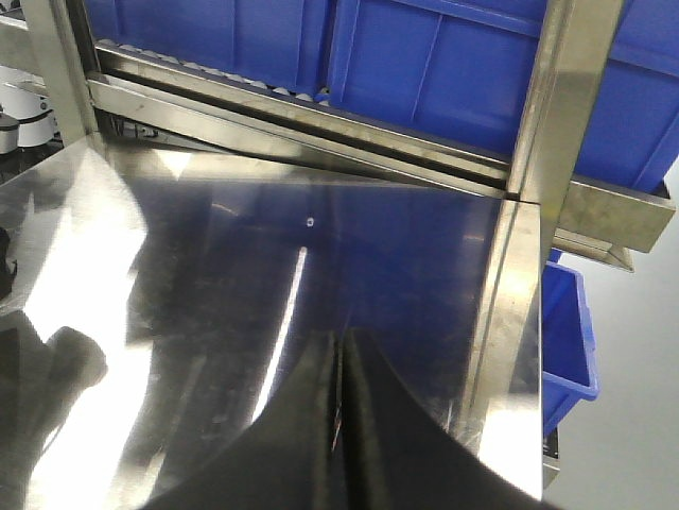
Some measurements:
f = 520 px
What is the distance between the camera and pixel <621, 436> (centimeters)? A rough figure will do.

132

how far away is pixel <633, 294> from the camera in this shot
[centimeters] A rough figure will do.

178

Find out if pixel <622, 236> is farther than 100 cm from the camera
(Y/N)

N

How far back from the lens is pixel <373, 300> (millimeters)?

475

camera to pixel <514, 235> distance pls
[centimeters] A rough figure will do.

57

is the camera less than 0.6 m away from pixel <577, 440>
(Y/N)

N

